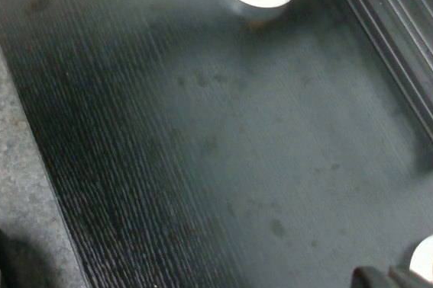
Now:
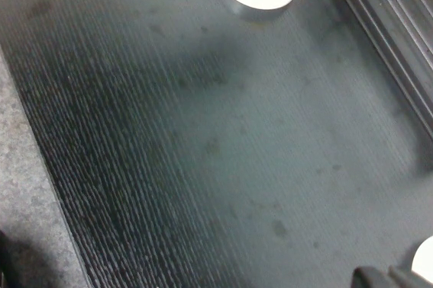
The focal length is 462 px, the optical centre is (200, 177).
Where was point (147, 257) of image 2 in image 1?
[144, 255]
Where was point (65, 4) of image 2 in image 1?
[64, 0]
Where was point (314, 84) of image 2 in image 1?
[313, 83]
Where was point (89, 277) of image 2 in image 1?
[87, 275]
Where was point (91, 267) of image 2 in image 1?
[88, 264]
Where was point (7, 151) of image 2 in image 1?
[5, 148]
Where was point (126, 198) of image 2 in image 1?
[124, 196]
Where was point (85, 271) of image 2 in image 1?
[83, 269]
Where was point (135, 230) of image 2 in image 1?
[133, 228]
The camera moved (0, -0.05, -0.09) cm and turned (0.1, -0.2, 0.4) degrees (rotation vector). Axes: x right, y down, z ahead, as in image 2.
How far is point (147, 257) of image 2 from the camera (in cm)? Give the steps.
Match in image 1: (144, 255)
Lens distortion: small
Corrected for the turn = (144, 255) rotated by (-0.1, 0.2, -0.4) degrees = (146, 256)
Disparity in x = 146 - 147 = -1 px, too small to triangulate
Depth by eye: about 33.5 cm
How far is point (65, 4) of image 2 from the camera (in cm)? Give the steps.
Match in image 1: (64, 0)
Lens distortion: small
Corrected for the turn = (64, 0) rotated by (-0.1, 0.2, -0.4) degrees = (65, 2)
Disparity in y = 2 - 4 = -2 px, too small to triangulate
Depth by eye: about 39.3 cm
